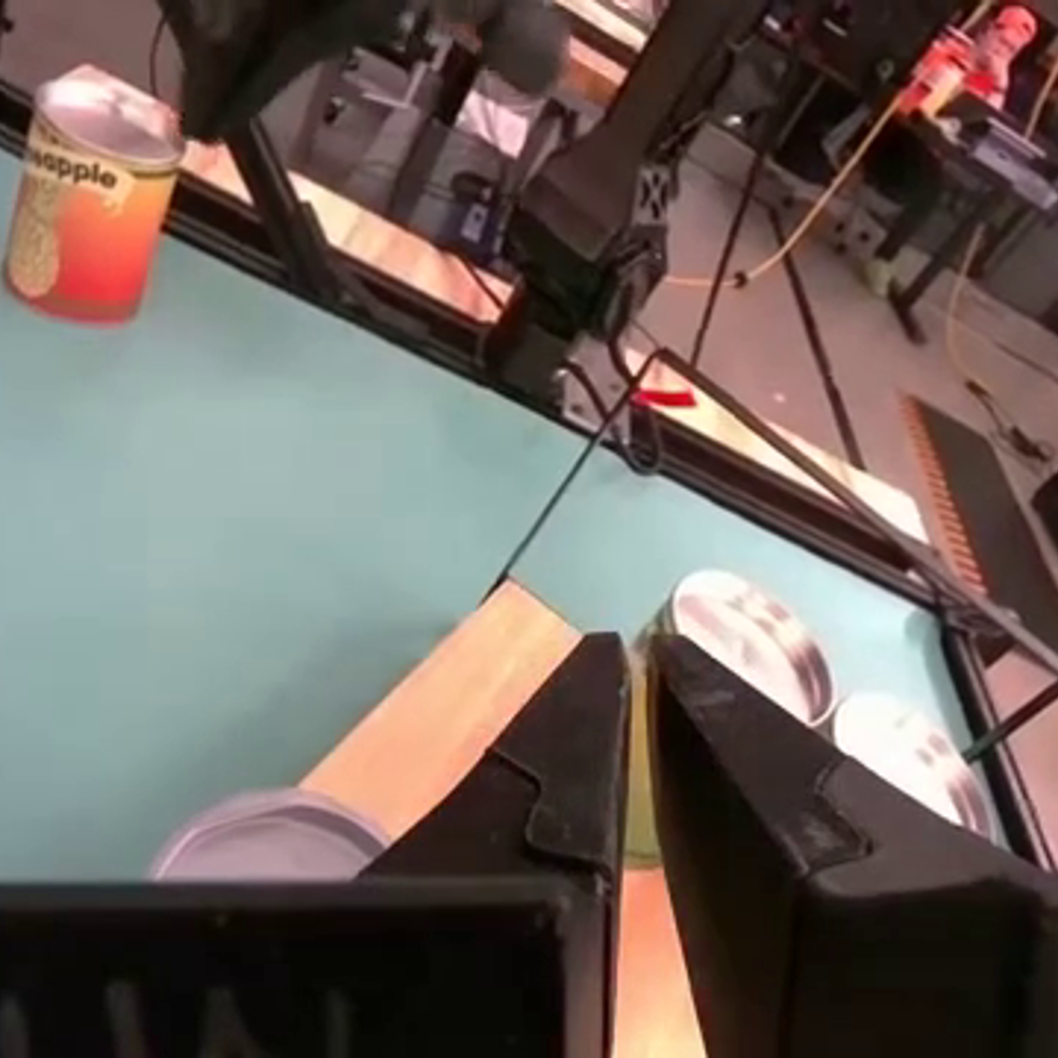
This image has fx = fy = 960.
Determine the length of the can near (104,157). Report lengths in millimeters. about 116 millimeters
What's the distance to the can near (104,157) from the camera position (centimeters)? about 43.6 centimeters
